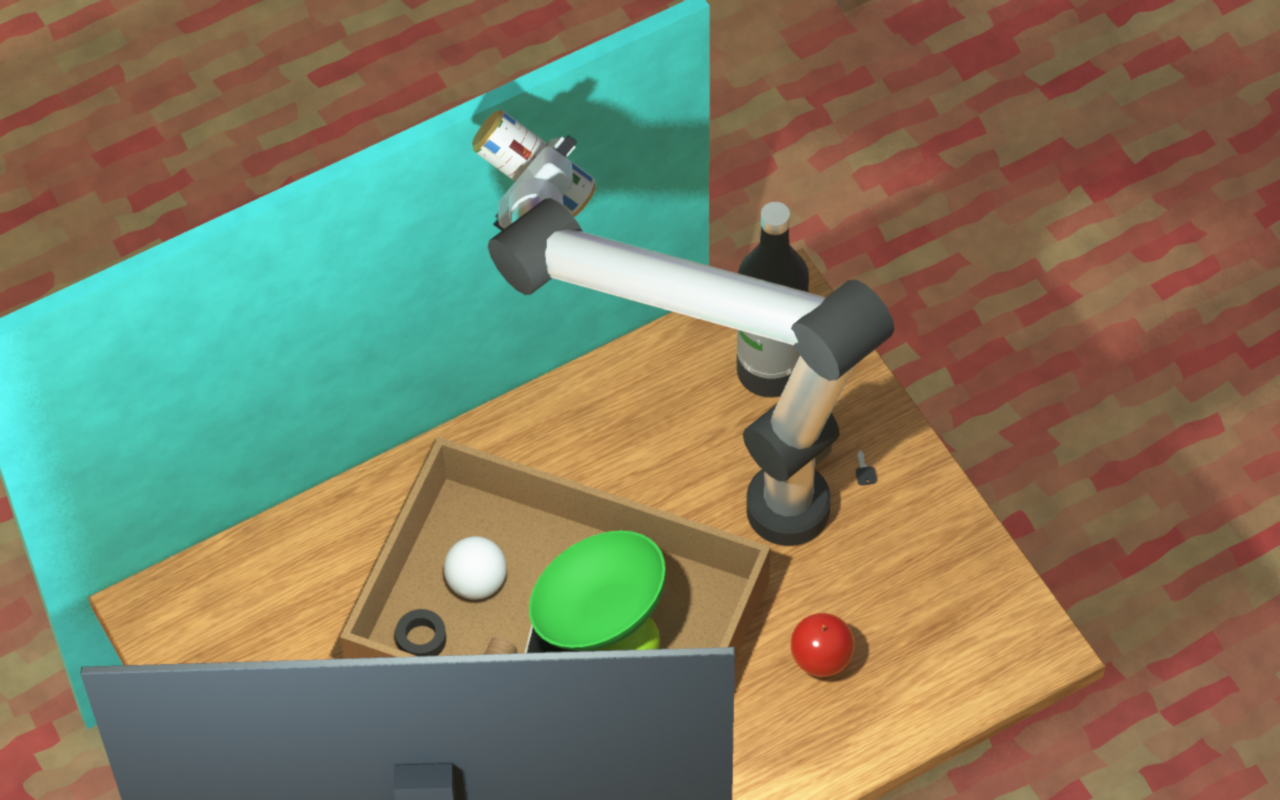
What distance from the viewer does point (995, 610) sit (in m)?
3.73

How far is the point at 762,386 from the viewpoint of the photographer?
12.673 feet

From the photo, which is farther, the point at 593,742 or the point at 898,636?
the point at 898,636

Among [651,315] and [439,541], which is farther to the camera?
[651,315]

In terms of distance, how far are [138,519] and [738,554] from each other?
2.664ft

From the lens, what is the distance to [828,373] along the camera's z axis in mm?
3402

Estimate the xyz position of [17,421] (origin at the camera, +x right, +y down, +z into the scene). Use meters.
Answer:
(-0.683, 0.024, 3.854)

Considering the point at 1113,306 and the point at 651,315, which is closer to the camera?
the point at 651,315

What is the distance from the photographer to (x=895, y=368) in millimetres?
4726

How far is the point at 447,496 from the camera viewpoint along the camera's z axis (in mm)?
3816

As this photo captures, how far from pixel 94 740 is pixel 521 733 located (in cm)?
130.1

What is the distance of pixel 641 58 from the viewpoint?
155.27 inches

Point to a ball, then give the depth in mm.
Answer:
(475, 568), 3698 mm

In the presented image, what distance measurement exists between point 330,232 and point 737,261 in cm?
104.8

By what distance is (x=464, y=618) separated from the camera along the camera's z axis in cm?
373.7

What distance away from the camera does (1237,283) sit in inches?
188.57

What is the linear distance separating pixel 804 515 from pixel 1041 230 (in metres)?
1.20

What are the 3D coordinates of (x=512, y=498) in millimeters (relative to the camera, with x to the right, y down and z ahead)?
(-138, 107, 3807)
